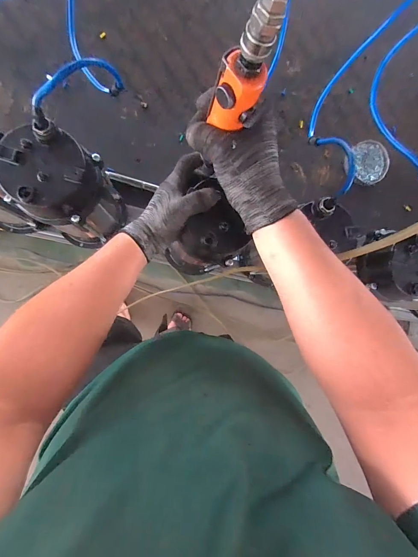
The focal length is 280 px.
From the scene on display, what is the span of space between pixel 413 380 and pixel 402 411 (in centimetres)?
3.0

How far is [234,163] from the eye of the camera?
28.5cm

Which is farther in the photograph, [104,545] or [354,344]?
[354,344]

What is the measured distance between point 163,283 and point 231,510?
1144 millimetres

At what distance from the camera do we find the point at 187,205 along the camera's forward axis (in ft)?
1.206

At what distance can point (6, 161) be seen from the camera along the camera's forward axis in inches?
14.09

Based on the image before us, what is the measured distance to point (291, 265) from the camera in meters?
0.306

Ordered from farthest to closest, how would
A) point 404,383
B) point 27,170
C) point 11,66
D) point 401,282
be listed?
point 11,66 → point 401,282 → point 27,170 → point 404,383

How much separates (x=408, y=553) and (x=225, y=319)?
1.187 metres

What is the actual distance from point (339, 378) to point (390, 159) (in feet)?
2.123

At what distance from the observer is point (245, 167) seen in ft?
0.945

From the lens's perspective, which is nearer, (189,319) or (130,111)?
(130,111)

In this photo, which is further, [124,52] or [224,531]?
[124,52]

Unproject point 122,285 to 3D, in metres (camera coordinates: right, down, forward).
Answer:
(-0.107, 0.009, 0.353)

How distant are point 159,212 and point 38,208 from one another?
16.8 centimetres

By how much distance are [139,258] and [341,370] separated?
0.271 meters

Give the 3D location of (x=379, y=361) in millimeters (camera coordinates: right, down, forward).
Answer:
(160, 78, 268)

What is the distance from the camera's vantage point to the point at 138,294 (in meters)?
1.325

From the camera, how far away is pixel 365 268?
19.11 inches

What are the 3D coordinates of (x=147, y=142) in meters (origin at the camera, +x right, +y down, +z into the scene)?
(-0.137, -0.301, 0.629)

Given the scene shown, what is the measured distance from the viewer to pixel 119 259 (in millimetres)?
347

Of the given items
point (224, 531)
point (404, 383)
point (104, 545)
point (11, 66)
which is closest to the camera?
point (104, 545)

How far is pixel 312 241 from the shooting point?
0.988 feet
